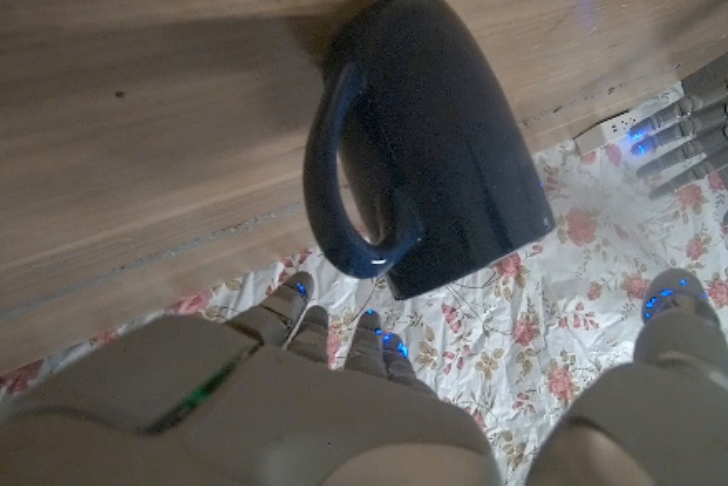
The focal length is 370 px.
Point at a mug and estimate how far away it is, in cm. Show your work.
Location: (420, 131)
Edge pixels: (346, 23), (459, 277)
Size in the image = sqrt((459 - 346)**2 + (277 - 23)**2) = 278 px
True size ~ 10.1 cm
Distance = focal length * true size / size in the image = 370 * 10.1 / 278 = 13.4 cm
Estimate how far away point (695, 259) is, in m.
0.86
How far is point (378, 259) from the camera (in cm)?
12.2
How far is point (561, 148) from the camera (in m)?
0.81
